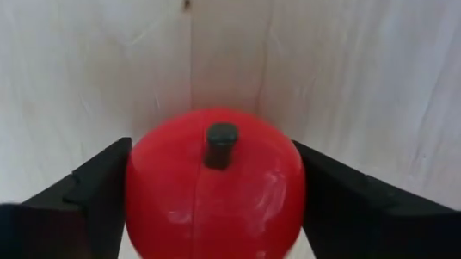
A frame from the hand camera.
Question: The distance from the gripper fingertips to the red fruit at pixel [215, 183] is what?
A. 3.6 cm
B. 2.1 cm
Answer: A

